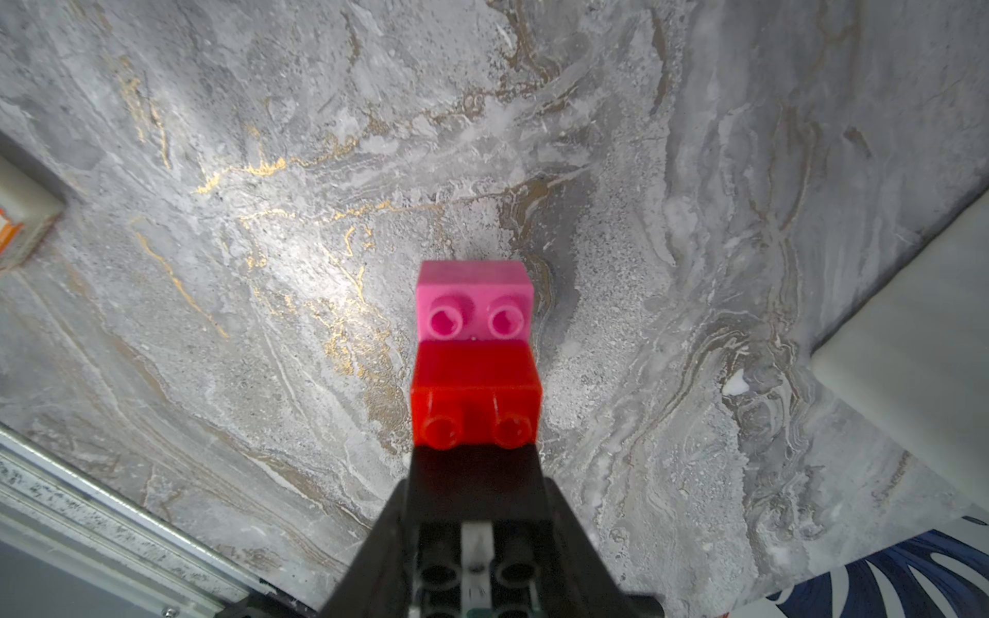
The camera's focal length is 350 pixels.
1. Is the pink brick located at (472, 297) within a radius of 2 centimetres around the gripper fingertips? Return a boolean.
false
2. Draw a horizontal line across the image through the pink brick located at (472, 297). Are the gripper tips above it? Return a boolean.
false
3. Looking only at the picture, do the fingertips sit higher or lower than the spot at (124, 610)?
higher
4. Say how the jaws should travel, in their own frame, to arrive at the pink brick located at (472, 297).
left by 0.3 centimetres / up by 4.4 centimetres / forward by 2.8 centimetres
